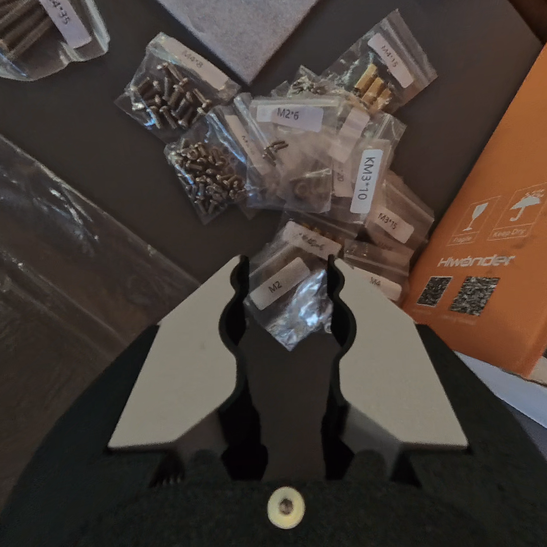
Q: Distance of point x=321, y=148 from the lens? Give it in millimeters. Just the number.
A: 150
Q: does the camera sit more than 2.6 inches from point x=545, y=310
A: Yep.
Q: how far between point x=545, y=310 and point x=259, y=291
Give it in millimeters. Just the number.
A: 108
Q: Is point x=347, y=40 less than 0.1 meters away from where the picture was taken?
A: Nope.
